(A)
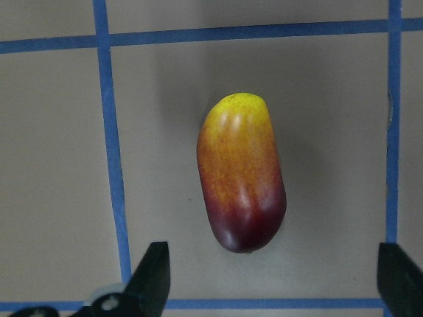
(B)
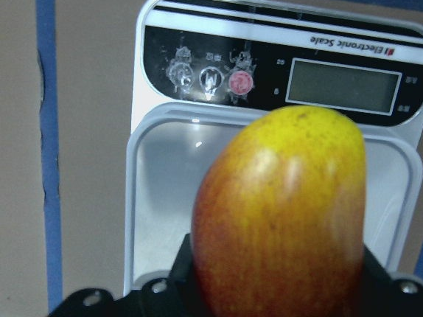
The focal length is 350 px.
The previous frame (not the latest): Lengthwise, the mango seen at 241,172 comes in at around 12.4 centimeters.
